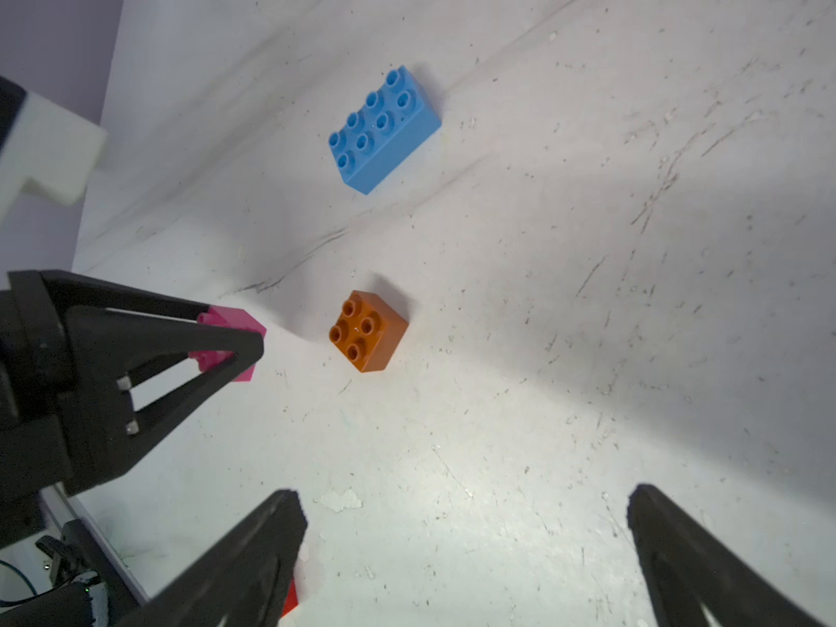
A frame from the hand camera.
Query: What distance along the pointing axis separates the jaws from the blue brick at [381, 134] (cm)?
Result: 15.6cm
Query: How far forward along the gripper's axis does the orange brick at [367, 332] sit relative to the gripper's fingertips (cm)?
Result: 10.2cm
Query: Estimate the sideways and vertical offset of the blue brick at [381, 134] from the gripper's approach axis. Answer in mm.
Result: left: 47mm, then up: 80mm
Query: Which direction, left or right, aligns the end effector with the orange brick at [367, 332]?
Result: left
